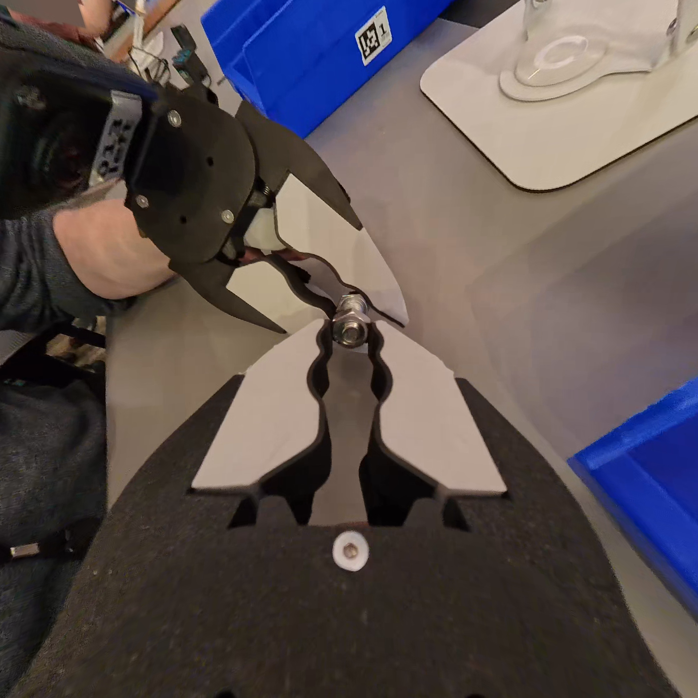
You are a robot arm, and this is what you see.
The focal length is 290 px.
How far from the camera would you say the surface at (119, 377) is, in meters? around 0.350 m
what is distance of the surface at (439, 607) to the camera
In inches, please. around 1.7 in
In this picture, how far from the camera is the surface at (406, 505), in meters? around 0.072 m
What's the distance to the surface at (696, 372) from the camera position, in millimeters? around 145 mm
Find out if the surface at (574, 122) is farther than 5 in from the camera yes
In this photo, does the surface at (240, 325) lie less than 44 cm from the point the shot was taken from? yes
